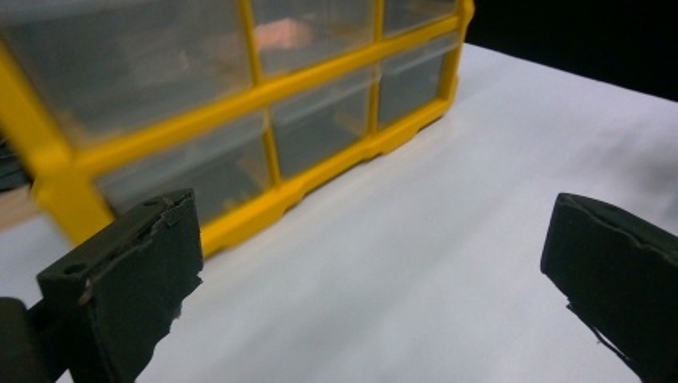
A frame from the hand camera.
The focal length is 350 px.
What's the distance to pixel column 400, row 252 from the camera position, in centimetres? Around 28.5 cm.
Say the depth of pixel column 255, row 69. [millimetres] Around 234 mm.
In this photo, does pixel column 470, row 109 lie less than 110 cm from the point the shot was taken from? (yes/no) Yes.
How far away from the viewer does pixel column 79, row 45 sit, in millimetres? Around 166 mm.
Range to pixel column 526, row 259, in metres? Around 0.279 m.
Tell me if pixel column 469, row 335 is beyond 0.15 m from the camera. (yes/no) Yes.
